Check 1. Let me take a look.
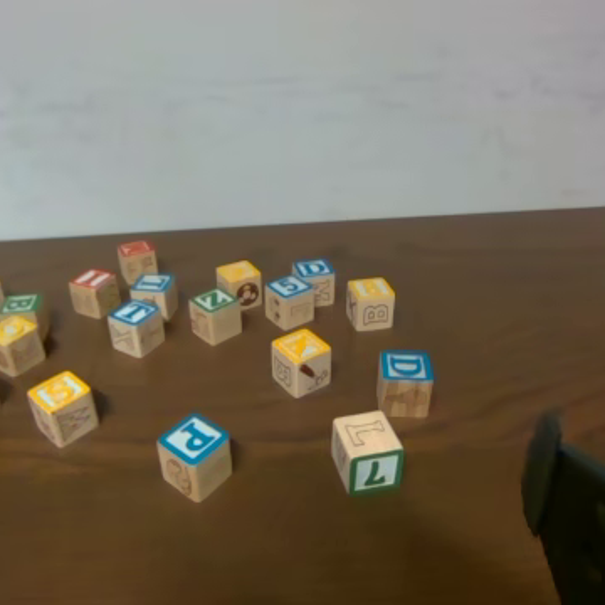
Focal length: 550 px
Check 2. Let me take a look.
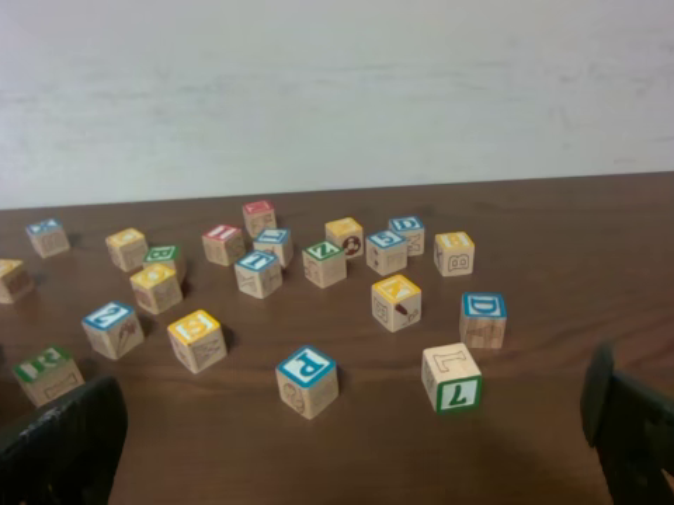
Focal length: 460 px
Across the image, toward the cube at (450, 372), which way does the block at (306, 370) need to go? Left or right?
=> Right
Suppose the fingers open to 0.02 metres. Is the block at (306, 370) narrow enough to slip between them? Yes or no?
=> No
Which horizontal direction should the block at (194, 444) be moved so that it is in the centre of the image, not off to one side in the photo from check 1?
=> Right
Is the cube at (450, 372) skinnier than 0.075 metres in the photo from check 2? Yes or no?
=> Yes
